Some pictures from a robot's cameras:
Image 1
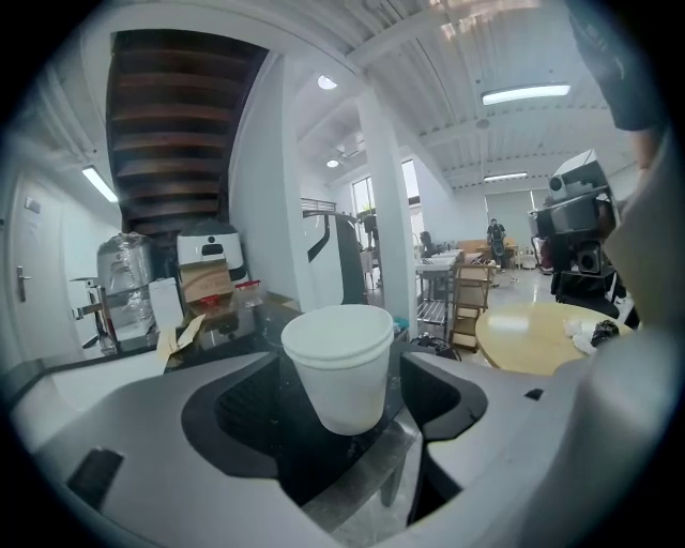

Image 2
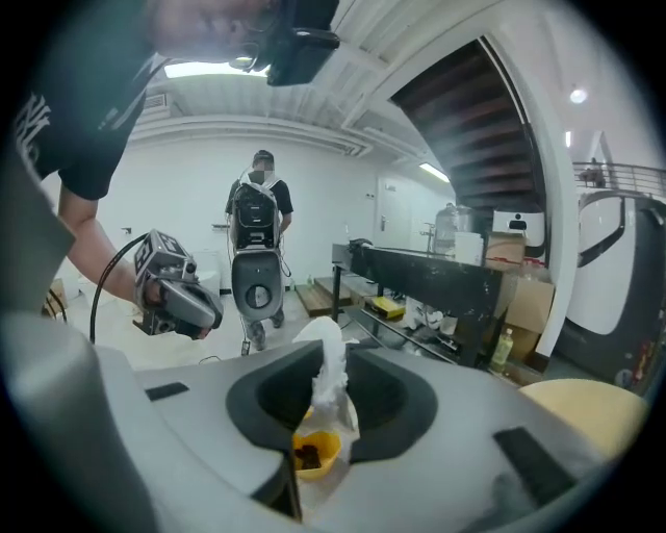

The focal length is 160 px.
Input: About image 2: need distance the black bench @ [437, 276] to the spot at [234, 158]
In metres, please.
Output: 2.85
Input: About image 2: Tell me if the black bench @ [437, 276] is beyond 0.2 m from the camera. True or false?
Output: true
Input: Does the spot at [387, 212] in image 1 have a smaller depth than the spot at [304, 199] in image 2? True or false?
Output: true
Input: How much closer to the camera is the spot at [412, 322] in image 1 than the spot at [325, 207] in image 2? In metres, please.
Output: 1.29
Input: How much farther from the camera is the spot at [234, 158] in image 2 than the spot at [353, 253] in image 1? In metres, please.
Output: 0.51
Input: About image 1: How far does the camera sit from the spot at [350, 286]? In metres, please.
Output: 1.38
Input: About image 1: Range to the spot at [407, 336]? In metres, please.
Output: 1.24
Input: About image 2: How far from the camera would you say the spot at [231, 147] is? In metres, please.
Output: 1.89
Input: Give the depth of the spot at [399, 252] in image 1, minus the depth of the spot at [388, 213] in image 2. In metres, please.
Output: -1.88
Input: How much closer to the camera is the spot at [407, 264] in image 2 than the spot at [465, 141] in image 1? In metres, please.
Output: 1.55
